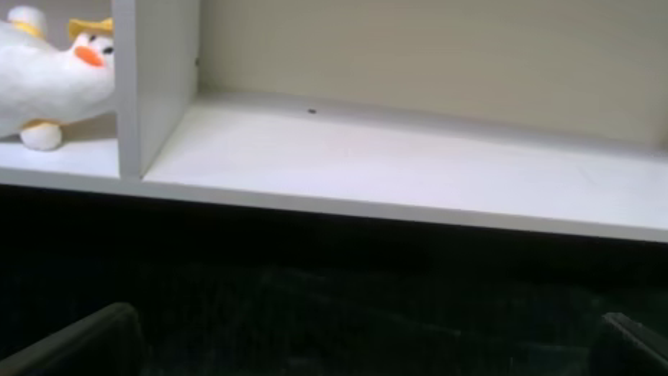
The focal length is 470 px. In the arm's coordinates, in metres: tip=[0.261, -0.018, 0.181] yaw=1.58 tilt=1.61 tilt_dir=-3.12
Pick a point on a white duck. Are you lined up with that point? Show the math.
White duck: pixel (9, 87)
Going straight down, the gripper lands: below the image
Error right in the image ≈ -0.225 m
Error up in the image ≈ 0.205 m
Image right, in the arm's axes = (cos(yaw), sin(yaw)) = (cos(1.58), sin(1.58)) = (-0.009, 1.000)
Image up, in the arm's axes = (-sin(yaw), cos(yaw)) = (-1.000, -0.009)
Move = error right × image right + error up × image up = -0.225 × (-0.009, 1.000) + 0.205 × (-1.000, -0.009) = (-0.203, -0.227) m
New position = tip + move = (0.261, -0.018) + (-0.203, -0.227) = (0.058, -0.245) m
Distance to move = √((-0.203)² + (-0.227)²) = 0.305 m
Lined up (within 0.02 m)? 0.305 ≥ 0.02, so no
